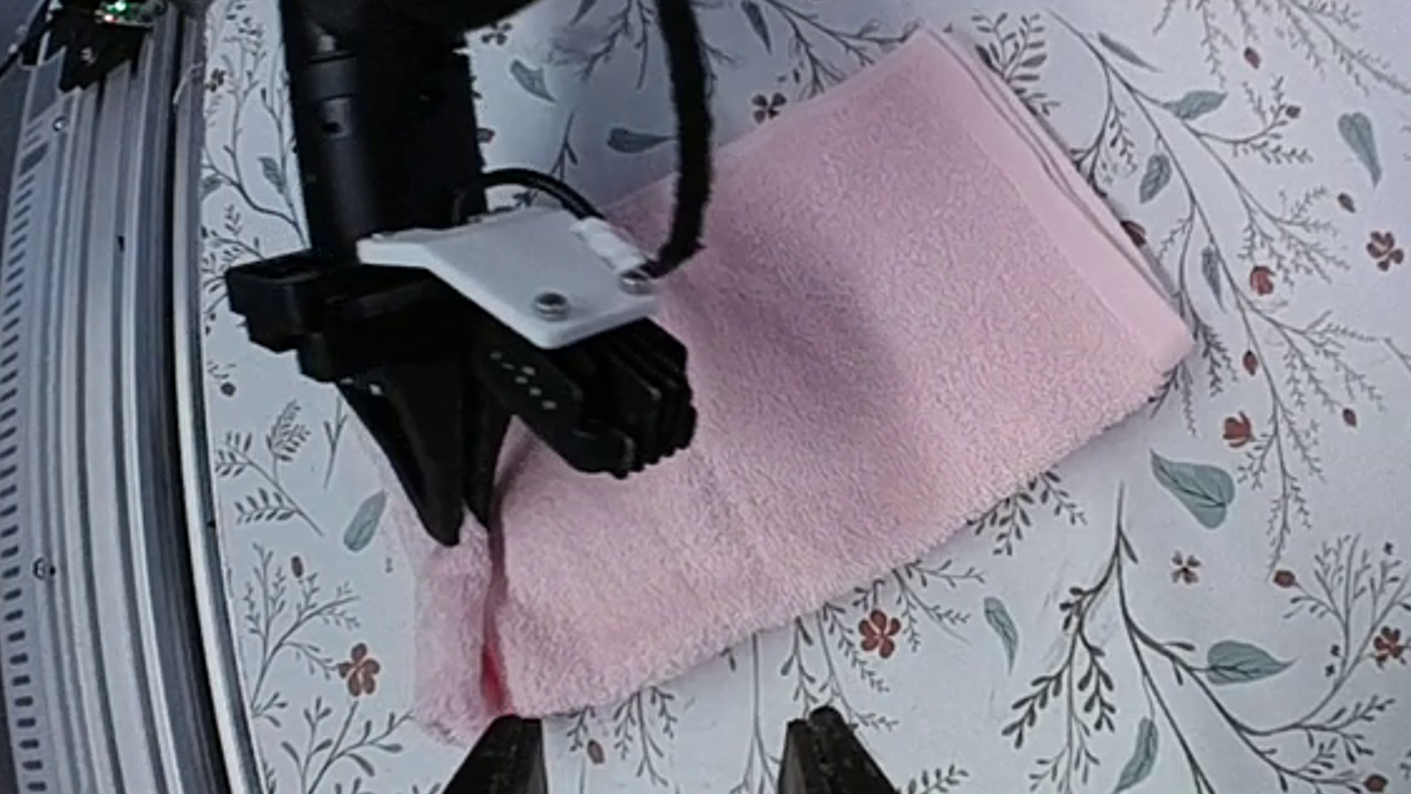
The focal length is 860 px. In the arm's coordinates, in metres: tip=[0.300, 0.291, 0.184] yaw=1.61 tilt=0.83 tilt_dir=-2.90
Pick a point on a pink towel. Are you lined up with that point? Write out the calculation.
Pink towel: pixel (912, 312)
Where the gripper would land if lowered straight down: (785, 668)
Gap right in the image ~ 0.049 m
Gap up in the image ~ 0.113 m
Image right, in the arm's axes = (cos(yaw), sin(yaw)) = (cos(1.61), sin(1.61)) = (-0.039, 0.999)
Image up, in the arm's axes = (-sin(yaw), cos(yaw)) = (-0.999, -0.039)
Move = gap right * image right + gap up * image up = 0.049 * (-0.039, 0.999) + 0.113 * (-0.999, -0.039) = (-0.115, 0.045) m
New position = tip + move = (0.300, 0.291) + (-0.115, 0.045) = (0.185, 0.336) m
Length of the move = sqrt((-0.115)**2 + 0.045**2) = 0.123 m
Lined up (within 0.02 m)? 0.123 >= 0.02, so no
